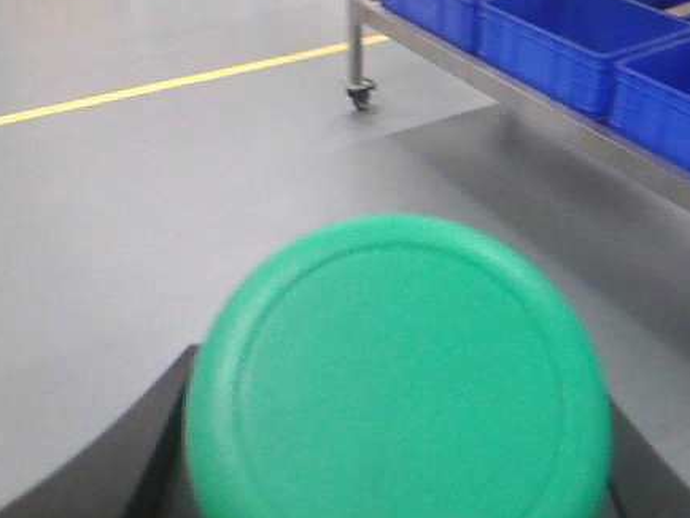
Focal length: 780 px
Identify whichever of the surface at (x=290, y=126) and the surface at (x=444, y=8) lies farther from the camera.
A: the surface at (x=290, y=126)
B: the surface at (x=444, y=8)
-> A
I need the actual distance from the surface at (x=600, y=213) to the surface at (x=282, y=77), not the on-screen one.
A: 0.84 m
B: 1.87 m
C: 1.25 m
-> C
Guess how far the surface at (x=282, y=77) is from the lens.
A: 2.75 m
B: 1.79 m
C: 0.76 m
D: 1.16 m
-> A
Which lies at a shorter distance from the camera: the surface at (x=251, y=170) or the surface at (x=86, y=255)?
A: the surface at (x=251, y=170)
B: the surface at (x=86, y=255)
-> B
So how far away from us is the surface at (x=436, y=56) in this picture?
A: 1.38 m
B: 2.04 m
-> B
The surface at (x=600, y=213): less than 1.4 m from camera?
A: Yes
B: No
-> B
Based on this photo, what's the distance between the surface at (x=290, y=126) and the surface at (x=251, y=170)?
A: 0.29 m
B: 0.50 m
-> A
